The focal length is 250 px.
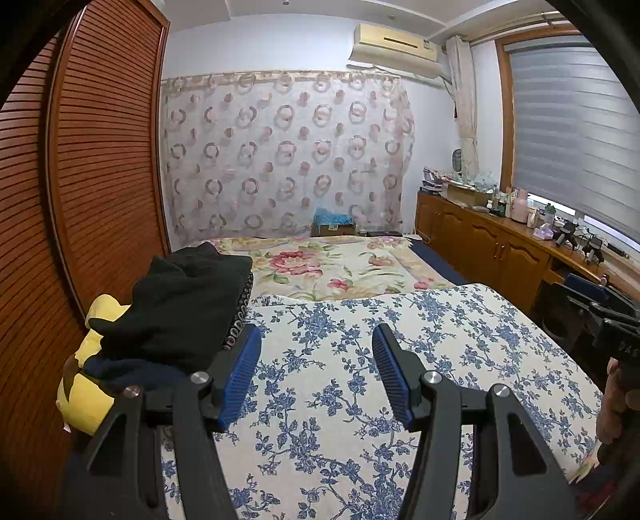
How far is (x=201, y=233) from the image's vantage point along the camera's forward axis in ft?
6.700

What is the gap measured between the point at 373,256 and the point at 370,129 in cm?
128.6

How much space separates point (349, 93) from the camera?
173.9 centimetres

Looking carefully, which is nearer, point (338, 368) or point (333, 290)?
point (338, 368)

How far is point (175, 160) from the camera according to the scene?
5.647 ft

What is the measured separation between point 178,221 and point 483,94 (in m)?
3.025

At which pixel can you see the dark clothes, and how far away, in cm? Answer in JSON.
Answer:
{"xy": [180, 304], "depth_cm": 24.2}

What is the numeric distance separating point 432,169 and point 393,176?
1.595 ft

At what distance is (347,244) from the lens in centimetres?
148.3

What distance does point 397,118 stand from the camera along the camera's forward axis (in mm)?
1865

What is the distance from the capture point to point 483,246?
1.444m

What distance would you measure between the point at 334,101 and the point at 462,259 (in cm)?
167.7

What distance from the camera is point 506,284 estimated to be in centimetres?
123.9

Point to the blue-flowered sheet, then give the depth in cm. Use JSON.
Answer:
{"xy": [320, 400], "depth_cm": 26.2}

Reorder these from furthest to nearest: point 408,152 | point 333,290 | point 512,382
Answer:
point 408,152
point 333,290
point 512,382

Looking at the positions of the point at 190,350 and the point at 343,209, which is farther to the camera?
the point at 343,209

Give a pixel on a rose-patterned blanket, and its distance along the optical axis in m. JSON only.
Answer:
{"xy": [328, 264], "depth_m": 1.243}

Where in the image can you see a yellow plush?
(82,400)

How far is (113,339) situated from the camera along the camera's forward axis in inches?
7.19

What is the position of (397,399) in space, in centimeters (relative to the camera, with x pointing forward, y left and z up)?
(7.5, -2.8, -4.8)

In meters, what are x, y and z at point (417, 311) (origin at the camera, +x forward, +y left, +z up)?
(0.427, -0.186, -0.085)
